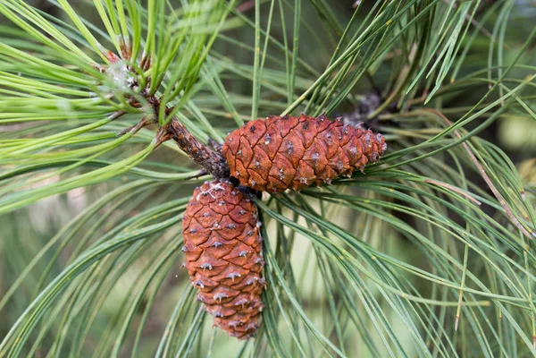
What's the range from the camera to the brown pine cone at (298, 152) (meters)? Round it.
0.41 m
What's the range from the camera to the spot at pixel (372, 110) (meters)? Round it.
0.55 m
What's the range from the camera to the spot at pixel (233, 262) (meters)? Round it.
0.43 m
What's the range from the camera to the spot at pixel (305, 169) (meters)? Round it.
0.42 m
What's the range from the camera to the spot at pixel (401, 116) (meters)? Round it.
0.54 m
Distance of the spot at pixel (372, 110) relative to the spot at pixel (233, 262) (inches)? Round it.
7 in
